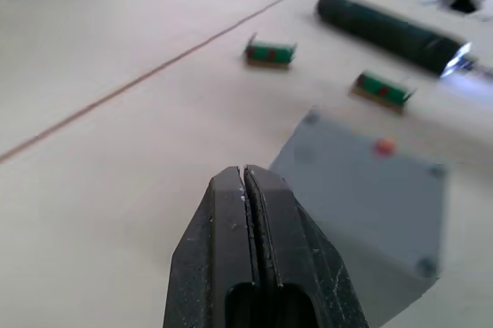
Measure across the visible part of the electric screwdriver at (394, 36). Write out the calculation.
Actual span: about 16.6 cm
Endpoints: (316, 7), (457, 60)
Span in pixels = sqrt((457 - 316)^2 + (60 - 7)^2) = 151 px
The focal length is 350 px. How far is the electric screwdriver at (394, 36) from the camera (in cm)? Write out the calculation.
Distance = focal length * actual span / span in pixels = 350 * 16.6 / 151 = 38.5 cm
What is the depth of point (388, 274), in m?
0.13
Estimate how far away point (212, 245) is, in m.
0.07
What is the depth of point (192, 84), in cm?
30.2
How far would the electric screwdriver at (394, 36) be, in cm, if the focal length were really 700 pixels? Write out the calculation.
Distance = focal length * actual span / span in pixels = 700 * 16.6 / 151 = 77.0 cm
